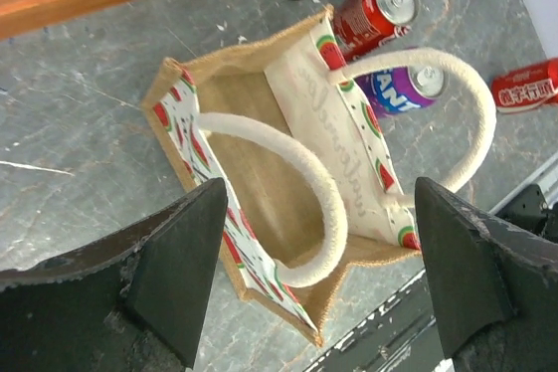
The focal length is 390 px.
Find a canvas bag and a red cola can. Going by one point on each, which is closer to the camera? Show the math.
Canvas bag: pixel (283, 81), depth ≈ 38.7 cm
Red cola can: pixel (547, 83), depth ≈ 50.3 cm
Compare the depths: 38.7 < 50.3
Answer: canvas bag
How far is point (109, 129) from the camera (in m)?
0.357
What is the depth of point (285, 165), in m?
0.426
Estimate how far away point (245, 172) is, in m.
0.404
